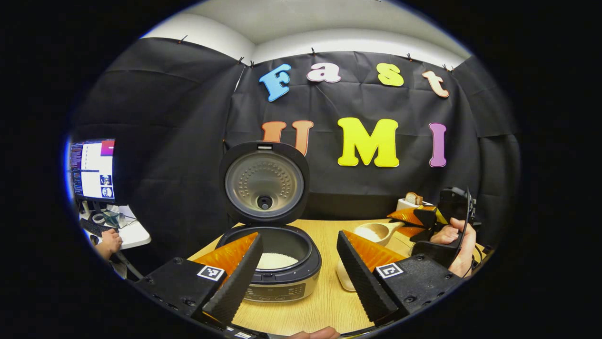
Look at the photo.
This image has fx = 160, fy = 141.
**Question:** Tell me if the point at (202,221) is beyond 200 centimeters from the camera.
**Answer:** No

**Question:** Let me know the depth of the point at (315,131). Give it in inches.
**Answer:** 32.6 inches

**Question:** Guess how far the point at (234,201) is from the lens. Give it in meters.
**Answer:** 0.346 meters

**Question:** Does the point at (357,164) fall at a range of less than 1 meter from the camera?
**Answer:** Yes

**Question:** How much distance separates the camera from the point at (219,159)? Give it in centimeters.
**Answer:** 88.0 centimeters

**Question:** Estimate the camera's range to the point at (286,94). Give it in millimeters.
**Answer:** 879 millimeters

